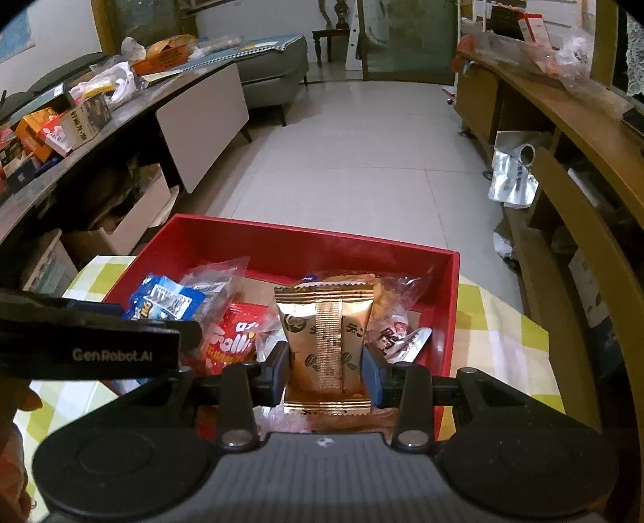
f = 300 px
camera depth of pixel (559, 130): 342 millimetres
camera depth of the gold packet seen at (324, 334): 137 millimetres
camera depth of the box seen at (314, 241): 246 millimetres
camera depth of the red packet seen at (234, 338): 236 millimetres
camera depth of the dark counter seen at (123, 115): 520 millimetres
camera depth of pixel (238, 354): 226 millimetres
